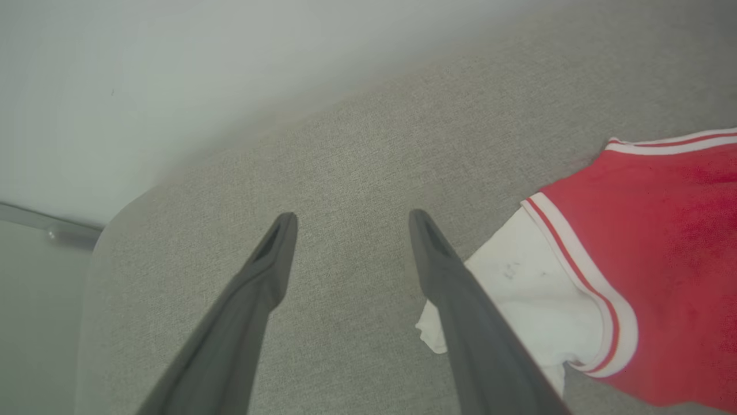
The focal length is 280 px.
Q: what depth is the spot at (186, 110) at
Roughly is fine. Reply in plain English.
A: The camera sees the spot at (186, 110) at a depth of 447 millimetres.
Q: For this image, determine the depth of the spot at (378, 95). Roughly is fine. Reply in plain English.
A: The range from the camera to the spot at (378, 95) is 321 millimetres.
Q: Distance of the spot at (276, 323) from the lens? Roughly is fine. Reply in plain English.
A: Along the camera's viewing axis, the spot at (276, 323) is 234 millimetres out.
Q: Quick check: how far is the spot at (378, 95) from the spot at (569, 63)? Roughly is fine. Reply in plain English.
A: Between the spot at (378, 95) and the spot at (569, 63), the distance is 199 millimetres.
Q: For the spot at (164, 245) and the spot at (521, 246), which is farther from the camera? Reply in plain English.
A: In this photo, of the spot at (164, 245) and the spot at (521, 246), the more distant one is the spot at (164, 245).
